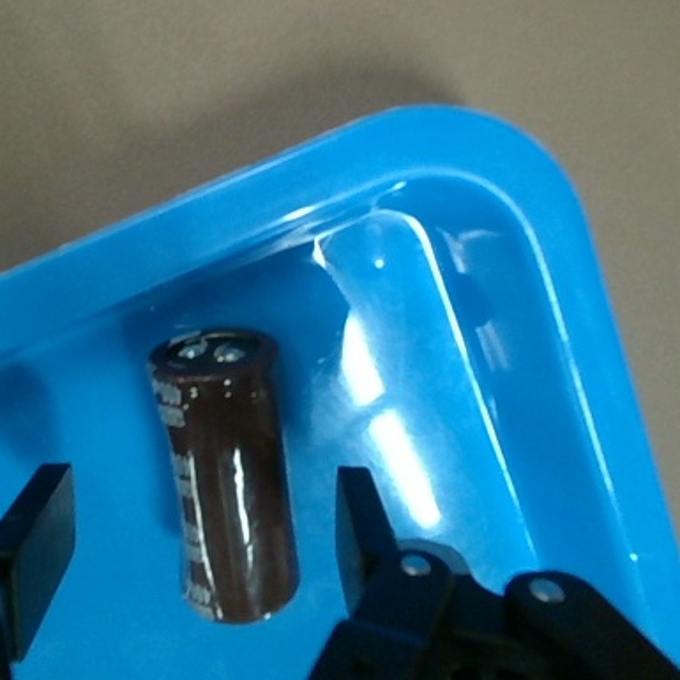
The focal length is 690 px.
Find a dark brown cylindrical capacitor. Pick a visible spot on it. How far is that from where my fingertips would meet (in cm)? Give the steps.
Where the fingertips would meet: at (202, 522), depth ≈ 16.4 cm
Dark brown cylindrical capacitor: at (211, 375), depth ≈ 14.0 cm
Ahead = object depth - fingertip depth = 14.0 - 16.4 = -2.4 cm
Right of the fingertips ≈ 0.3 cm
Down from the fingertips ≈ -3.9 cm
Straight-line distance = sqrt(ahead^2 + right^2 + down^2) = sqrt((-2.4)^2 + 0.3^2 + (-3.9)^2) = 4.6 cm
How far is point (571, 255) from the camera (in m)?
0.138
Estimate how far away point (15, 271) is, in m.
0.130
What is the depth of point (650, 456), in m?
0.151
